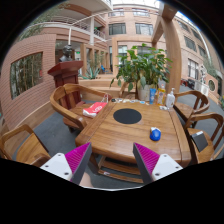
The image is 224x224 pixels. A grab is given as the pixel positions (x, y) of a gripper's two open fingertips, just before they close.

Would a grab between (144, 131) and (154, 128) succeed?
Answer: No

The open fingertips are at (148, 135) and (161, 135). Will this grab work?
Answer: Yes

